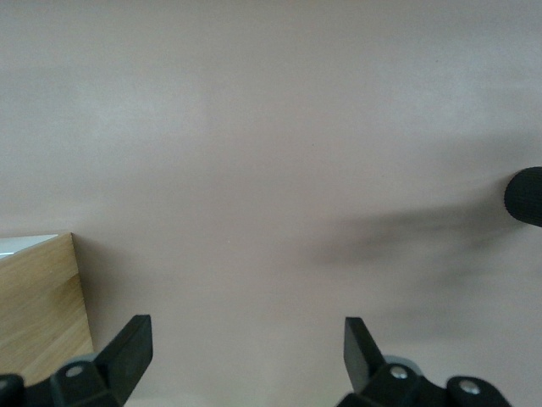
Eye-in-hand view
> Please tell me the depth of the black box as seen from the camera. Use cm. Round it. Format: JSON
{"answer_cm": null}
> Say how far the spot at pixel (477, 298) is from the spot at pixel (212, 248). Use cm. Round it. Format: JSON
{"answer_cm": 49}
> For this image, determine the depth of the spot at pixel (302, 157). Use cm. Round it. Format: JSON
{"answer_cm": 55}
